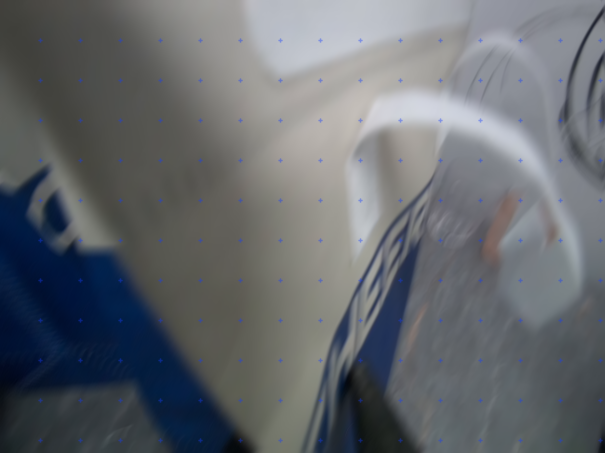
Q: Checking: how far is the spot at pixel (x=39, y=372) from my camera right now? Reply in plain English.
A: The spot at pixel (x=39, y=372) appears at a camera distance of 199 mm.
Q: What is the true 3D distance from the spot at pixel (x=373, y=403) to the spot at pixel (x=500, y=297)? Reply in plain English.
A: The real-world distance between the spot at pixel (x=373, y=403) and the spot at pixel (x=500, y=297) is approximately 340 mm.
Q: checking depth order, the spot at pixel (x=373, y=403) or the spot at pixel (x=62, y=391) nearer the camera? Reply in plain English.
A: Out of the spot at pixel (x=373, y=403) and the spot at pixel (x=62, y=391), closest to the camera is the spot at pixel (x=373, y=403).
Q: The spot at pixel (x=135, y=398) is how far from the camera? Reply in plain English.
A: Relative to the camera, the spot at pixel (x=135, y=398) sits at a depth of 218 mm.
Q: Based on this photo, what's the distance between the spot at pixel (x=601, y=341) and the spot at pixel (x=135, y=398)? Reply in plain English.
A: The segment joining the spot at pixel (x=601, y=341) and the spot at pixel (x=135, y=398) has a length of 491 mm.
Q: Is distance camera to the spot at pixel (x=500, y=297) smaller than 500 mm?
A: Yes.
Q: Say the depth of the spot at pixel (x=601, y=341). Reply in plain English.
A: The spot at pixel (x=601, y=341) has a depth from the camera of 273 mm.
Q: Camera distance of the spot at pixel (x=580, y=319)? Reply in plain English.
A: From the look of it, the spot at pixel (x=580, y=319) is 292 mm from the camera.
